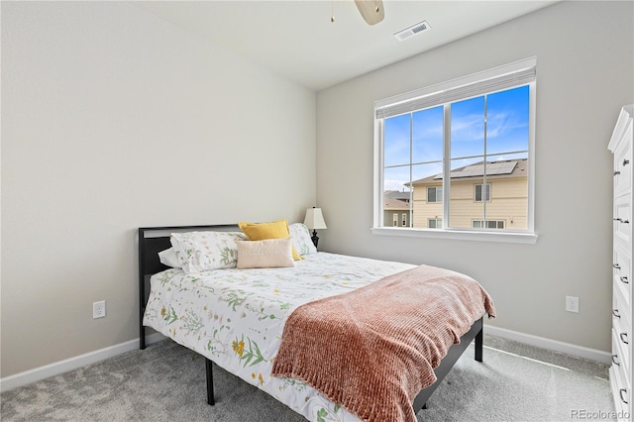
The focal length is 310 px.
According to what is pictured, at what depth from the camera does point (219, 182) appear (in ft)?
9.76

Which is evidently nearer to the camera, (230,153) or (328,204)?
(230,153)

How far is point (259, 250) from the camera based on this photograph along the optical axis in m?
2.48

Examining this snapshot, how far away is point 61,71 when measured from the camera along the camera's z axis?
2.07 meters

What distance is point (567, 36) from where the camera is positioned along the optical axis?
2.28 m

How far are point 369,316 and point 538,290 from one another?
73.8 inches

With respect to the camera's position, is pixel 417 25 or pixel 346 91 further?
pixel 346 91

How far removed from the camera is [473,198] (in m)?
2.86

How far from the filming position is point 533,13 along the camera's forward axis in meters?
2.41

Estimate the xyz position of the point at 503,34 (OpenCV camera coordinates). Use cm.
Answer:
(155, -147, 256)

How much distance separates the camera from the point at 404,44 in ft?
9.38

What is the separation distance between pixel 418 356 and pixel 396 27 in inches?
101

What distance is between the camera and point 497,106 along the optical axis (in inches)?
107

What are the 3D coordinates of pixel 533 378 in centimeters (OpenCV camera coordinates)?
(138, 107, 196)

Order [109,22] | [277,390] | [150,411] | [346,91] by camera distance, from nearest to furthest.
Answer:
[277,390] < [150,411] < [109,22] < [346,91]

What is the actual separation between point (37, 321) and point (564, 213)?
3.74 metres

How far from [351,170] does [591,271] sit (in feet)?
7.58

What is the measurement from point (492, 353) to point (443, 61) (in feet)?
8.35

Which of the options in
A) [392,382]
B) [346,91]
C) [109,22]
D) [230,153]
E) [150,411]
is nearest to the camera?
[392,382]

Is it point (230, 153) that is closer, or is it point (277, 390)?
point (277, 390)

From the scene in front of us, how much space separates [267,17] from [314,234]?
225 cm

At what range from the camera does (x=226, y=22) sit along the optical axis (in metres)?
2.57

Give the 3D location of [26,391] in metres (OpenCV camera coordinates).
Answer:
(-1.75, 1.09, 1.85)
